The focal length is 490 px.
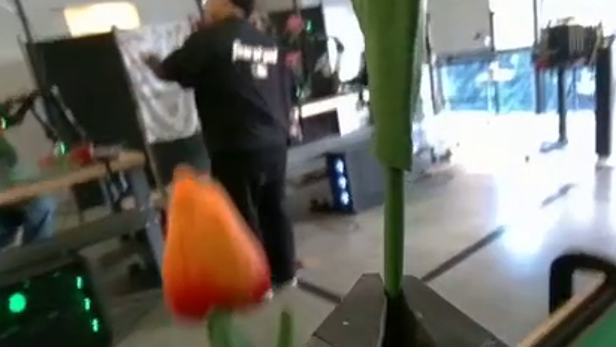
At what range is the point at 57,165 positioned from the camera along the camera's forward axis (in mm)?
2717

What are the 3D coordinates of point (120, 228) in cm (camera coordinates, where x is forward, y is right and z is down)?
(270.7, -101.7, 30.3)

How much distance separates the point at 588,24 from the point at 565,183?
4.214 ft

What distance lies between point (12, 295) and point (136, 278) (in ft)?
3.383

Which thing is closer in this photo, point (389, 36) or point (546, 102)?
point (389, 36)

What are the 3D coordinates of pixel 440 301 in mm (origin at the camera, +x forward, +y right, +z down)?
(86, 24, 24)

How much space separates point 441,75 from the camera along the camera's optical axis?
530.8 cm

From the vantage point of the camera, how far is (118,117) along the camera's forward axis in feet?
15.938

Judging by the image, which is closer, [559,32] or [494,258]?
[494,258]

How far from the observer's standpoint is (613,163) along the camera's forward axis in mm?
3727

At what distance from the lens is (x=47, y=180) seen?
7.873ft

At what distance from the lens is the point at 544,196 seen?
329.6 centimetres

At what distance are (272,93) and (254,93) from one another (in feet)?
0.346

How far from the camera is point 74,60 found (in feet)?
15.095

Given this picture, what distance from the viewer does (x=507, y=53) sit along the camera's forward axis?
187.28 inches

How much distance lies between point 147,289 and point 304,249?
3.351 feet

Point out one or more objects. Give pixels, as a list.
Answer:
- green stem (389, 166)
- orange tulip (207, 259)

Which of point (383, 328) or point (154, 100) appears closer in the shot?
point (383, 328)
